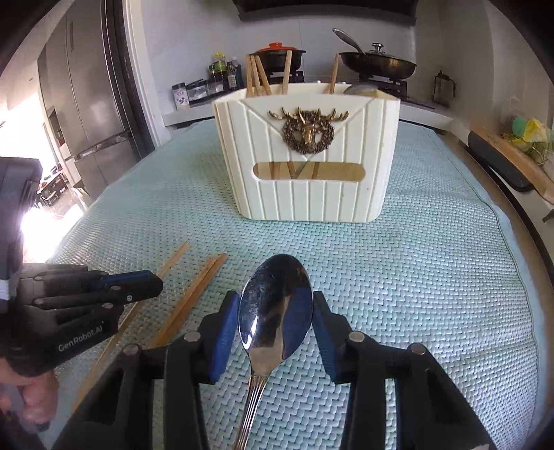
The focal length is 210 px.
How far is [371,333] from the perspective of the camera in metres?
0.13

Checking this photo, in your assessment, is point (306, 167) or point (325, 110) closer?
point (325, 110)

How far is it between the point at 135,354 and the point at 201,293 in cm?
10.4

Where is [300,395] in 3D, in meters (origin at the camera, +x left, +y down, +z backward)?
(-0.017, 0.097, -0.105)

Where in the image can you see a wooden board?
[512, 159]

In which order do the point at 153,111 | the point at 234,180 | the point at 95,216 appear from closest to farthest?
the point at 234,180
the point at 95,216
the point at 153,111

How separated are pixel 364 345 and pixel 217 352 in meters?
0.06

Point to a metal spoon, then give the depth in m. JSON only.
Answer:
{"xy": [275, 305], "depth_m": 0.102}

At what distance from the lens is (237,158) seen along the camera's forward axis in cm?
17.1

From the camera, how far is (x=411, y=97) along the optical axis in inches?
22.65

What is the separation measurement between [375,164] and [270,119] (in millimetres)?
91

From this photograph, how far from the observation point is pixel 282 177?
178 millimetres

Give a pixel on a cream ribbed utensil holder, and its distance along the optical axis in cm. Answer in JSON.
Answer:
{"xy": [305, 156], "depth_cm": 16.0}

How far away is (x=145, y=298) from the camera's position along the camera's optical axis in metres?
0.14

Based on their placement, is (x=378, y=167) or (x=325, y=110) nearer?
(x=325, y=110)

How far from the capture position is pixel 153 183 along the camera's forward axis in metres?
0.33

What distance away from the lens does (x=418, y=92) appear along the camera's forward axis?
2.355ft

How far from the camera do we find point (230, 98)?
17.5cm

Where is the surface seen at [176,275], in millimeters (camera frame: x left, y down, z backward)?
(90, 34, -182)

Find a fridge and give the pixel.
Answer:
(87, 114)

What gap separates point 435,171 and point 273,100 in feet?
1.01
